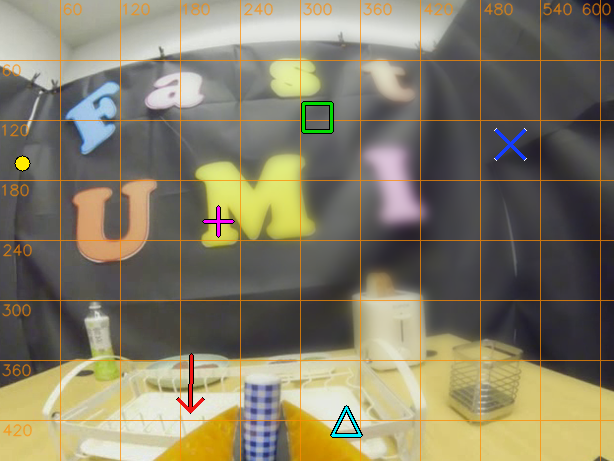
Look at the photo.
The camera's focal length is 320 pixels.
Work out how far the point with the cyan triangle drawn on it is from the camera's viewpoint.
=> About 13.9 in
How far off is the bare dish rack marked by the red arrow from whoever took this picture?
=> About 15.1 in
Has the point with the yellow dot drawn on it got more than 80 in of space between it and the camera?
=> Nope
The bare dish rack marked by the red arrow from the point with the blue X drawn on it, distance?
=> About 49.8 in
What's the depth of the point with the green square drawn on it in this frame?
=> About 42.1 in
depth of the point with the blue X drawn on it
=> About 36.3 in
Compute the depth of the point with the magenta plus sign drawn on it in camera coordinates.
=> About 36.8 in
